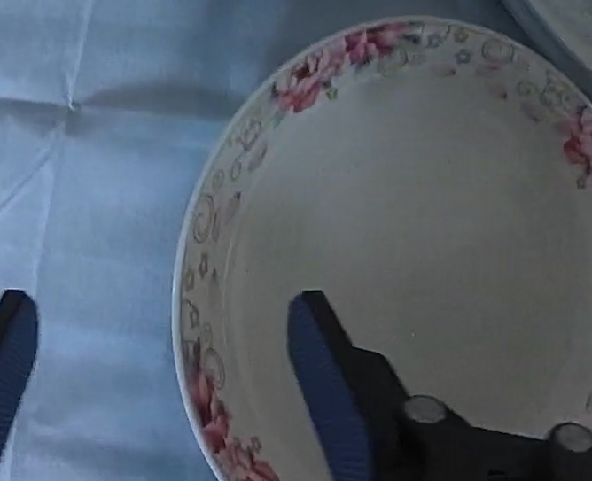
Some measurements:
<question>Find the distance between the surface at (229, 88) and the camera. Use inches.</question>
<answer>7.0 inches</answer>
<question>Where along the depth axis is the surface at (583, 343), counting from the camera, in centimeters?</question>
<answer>18.5 centimeters</answer>
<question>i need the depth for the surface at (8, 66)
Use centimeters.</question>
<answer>16.0 centimeters</answer>
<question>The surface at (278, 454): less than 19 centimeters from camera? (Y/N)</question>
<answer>Y</answer>
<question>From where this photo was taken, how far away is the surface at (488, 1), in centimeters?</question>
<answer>21.4 centimeters</answer>
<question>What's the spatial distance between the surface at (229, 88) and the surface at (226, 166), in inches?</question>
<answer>1.8 inches</answer>
